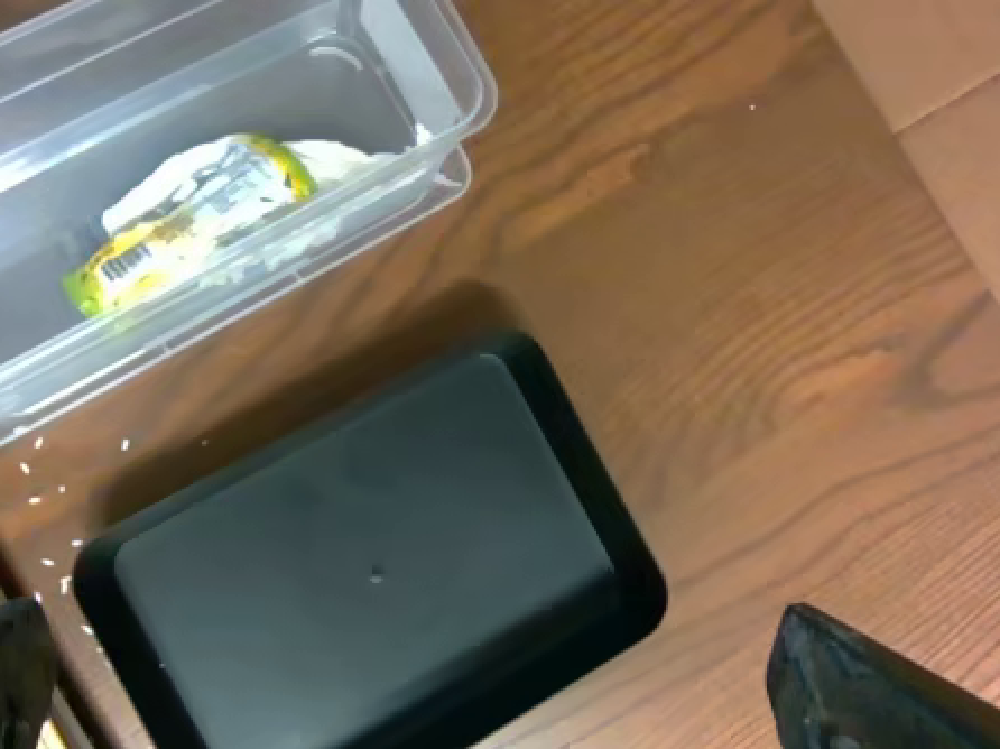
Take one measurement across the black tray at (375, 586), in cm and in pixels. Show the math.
Actual span ≈ 27.9 cm
Edges: (143, 717), (605, 473)
Span in pixels = √((605 − 143)² + (717 − 473)²) = 522 px
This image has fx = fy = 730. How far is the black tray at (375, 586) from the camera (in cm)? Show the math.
Depth = focal length × actual span ÷ span in pixels = 730 × 27.9 ÷ 522 = 39.0 cm
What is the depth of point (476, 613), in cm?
41.3
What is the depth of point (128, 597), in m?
0.391
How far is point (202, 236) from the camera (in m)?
0.379
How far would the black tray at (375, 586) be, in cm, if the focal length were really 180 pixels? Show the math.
Depth = focal length × actual span ÷ span in pixels = 180 × 27.9 ÷ 522 = 9.6 cm
